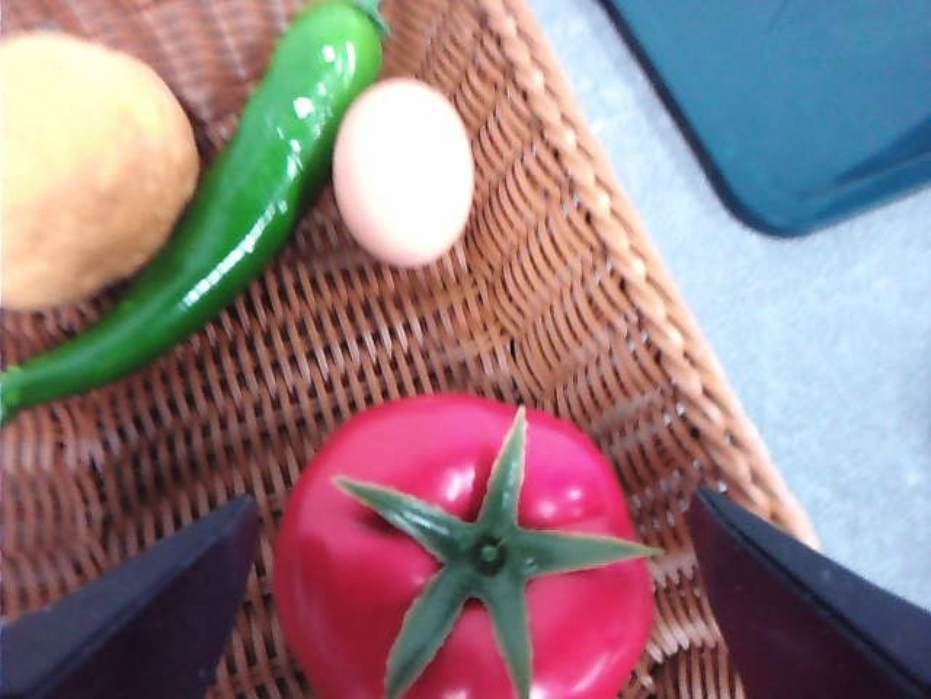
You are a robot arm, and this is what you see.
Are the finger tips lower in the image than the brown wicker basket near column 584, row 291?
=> Yes.
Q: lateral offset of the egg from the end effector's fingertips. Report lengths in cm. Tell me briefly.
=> Close to 2.3 cm to the left.
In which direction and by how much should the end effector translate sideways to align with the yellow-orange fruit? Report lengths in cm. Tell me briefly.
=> It comes to 9.8 cm to the left.
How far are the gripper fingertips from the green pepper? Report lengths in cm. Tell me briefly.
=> Close to 12.9 cm.
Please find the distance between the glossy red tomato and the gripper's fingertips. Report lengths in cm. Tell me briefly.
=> The glossy red tomato is 1.1 cm away.
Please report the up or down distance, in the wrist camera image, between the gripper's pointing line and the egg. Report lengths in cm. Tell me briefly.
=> It's 5.2 cm up.
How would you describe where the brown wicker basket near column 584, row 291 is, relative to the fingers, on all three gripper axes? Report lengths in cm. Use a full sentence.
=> Travel 2.9 cm to the right, 2.1 cm up and 7.5 cm forward.
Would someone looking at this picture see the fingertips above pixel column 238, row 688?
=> Yes.
